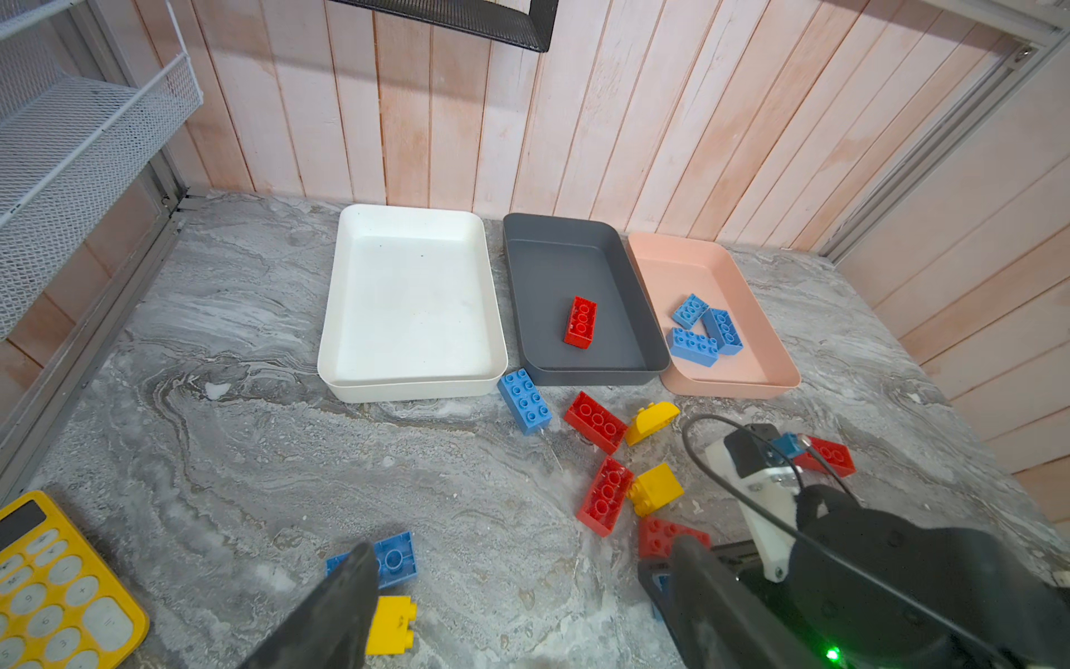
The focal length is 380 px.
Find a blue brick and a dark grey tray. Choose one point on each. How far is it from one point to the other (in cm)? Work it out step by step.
Blue brick: pixel (521, 396), depth ≈ 41.0 cm
Dark grey tray: pixel (566, 258), depth ≈ 59.0 cm
Offset in the image plane ≈ 19.1 cm
Depth offset = 59.0 - 41.0 = 18.0 cm
Total distance = √(offset in the image plane² + depth offset²) = √(19.1² + 18.0²) = 26.2 cm
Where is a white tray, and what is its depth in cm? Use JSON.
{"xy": [414, 340], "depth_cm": 44.1}
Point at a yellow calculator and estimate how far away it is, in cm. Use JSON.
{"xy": [102, 621], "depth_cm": 24.8}
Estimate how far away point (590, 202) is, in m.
0.663
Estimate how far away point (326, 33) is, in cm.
44.8
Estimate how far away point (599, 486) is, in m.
0.376
